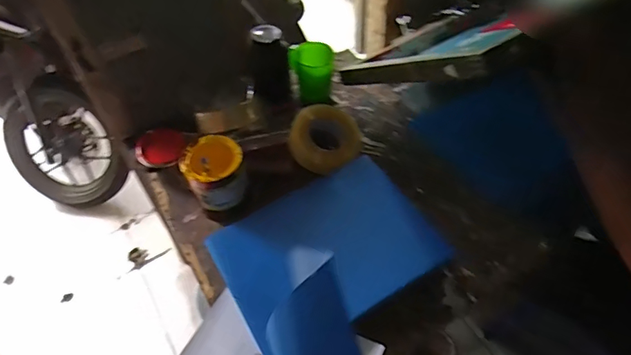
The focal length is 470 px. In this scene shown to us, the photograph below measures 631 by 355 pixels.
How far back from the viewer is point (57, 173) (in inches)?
68.72

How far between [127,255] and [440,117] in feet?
3.994

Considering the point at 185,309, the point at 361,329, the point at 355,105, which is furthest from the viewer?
the point at 185,309

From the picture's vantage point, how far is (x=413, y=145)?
100.6 cm

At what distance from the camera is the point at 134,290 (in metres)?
1.568

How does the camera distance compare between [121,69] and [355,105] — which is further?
[355,105]

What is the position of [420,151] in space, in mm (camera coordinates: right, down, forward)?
(223, -55, 996)

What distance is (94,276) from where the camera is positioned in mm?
1618

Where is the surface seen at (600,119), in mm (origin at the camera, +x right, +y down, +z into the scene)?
(494, -100, 812)

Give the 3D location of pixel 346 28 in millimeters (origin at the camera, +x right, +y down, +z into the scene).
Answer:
(139, -664, 2087)

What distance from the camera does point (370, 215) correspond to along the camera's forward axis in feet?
2.987

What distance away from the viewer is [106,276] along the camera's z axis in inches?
63.19

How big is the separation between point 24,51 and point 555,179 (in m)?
1.550

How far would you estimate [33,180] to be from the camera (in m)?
1.754

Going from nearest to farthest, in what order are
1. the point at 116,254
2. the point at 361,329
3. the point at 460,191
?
the point at 361,329, the point at 460,191, the point at 116,254

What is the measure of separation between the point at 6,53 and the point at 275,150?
1088 mm

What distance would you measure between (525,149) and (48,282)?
156.2 centimetres

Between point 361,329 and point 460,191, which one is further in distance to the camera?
point 460,191

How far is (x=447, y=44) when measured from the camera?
3.558 feet

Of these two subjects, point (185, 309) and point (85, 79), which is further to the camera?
point (185, 309)

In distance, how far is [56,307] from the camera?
1553 mm

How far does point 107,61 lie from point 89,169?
98.0 cm

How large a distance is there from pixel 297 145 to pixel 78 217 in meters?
1.214
